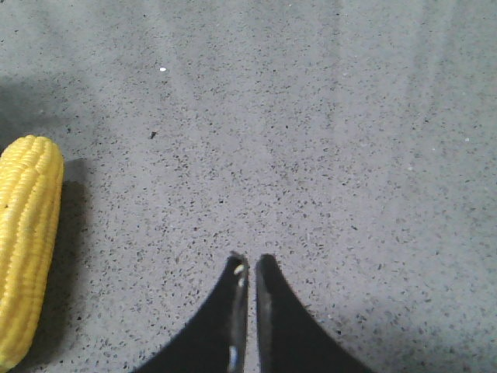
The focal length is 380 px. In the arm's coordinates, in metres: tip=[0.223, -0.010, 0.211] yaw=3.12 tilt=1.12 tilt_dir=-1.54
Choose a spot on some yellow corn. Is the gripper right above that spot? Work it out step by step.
Yellow corn: at (32, 162)
Going straight down, the gripper lands: below the image
Error right in the image ≈ -0.151 m
Error up in the image ≈ 0.130 m
Image right, in the arm's axes = (cos(yaw), sin(yaw)) = (cos(3.12), sin(3.12)) = (-1.000, 0.022)
Image up, in the arm's axes = (-sin(yaw), cos(yaw)) = (-0.022, -1.000)
Move = error right × image right + error up × image up = -0.151 × (-1.000, 0.022) + 0.130 × (-0.022, -1.000) = (0.148, -0.133) m
Goal = tip + move = (0.223, -0.010) + (0.148, -0.133) = (0.371, -0.143) m
Length of the move = √(0.148² + (-0.133)²) = 0.199 m
Lined up (within 0.02 m)? 0.199 ≥ 0.02, so no
